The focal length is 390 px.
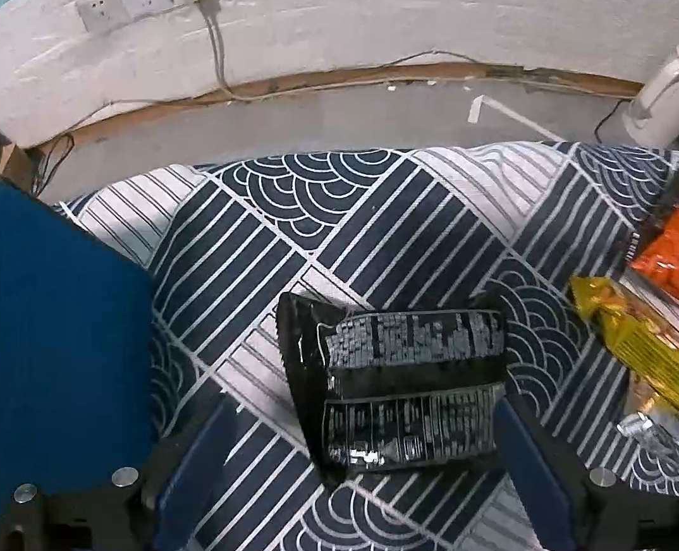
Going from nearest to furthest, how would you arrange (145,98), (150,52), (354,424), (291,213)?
(354,424) < (291,213) < (150,52) < (145,98)

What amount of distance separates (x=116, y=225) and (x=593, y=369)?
29.5cm

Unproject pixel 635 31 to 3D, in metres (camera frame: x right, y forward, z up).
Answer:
(0.612, 0.516, 0.532)

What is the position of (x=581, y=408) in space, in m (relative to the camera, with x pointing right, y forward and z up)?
(0.135, 0.177, -0.073)

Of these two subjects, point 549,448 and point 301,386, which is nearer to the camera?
point 549,448

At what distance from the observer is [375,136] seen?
0.682 meters

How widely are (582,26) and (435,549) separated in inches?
34.15

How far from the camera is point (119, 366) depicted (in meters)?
0.149

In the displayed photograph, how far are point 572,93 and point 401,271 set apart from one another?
82.7 cm

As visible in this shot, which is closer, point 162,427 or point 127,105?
point 162,427

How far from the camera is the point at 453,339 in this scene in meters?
0.162

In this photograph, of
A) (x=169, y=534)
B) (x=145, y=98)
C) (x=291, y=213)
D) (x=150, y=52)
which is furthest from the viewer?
(x=145, y=98)

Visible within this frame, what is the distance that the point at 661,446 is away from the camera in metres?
0.156

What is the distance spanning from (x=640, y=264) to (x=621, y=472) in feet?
0.412

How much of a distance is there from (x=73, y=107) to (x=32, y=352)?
830 mm

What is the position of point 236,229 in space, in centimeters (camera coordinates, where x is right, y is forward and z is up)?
(-5.3, 19.3, 2.4)

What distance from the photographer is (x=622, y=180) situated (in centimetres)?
19.6

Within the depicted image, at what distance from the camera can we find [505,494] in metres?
0.164

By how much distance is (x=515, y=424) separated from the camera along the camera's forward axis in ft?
0.286

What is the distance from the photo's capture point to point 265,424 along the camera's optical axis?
0.167 meters

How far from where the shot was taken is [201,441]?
8.5cm

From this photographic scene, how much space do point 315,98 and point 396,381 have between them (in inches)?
27.16

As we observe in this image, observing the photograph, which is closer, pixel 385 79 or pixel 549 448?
pixel 549 448
